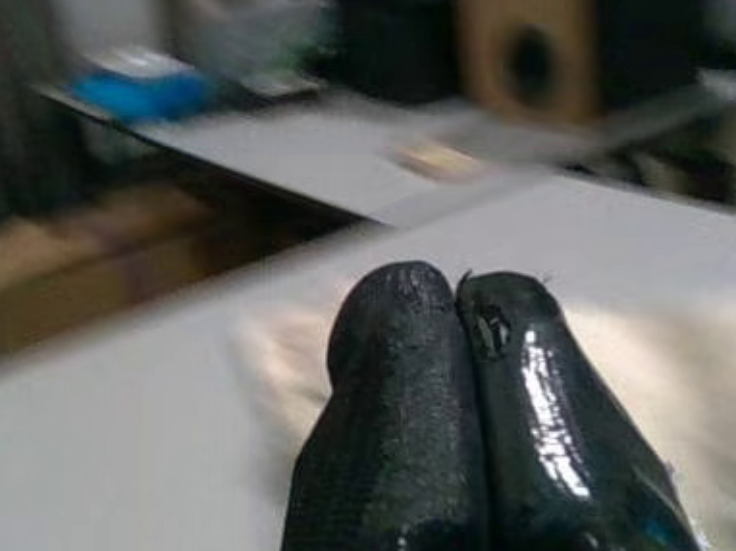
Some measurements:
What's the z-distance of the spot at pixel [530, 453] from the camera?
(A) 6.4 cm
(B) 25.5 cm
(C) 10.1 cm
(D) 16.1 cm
A
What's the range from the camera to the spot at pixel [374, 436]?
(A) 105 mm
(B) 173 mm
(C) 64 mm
C
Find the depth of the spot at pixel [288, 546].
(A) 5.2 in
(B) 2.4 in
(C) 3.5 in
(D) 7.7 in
B
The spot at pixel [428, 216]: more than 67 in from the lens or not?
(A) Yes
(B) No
B
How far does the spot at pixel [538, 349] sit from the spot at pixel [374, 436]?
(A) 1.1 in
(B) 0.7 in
B
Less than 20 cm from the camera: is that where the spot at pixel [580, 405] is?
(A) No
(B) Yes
B
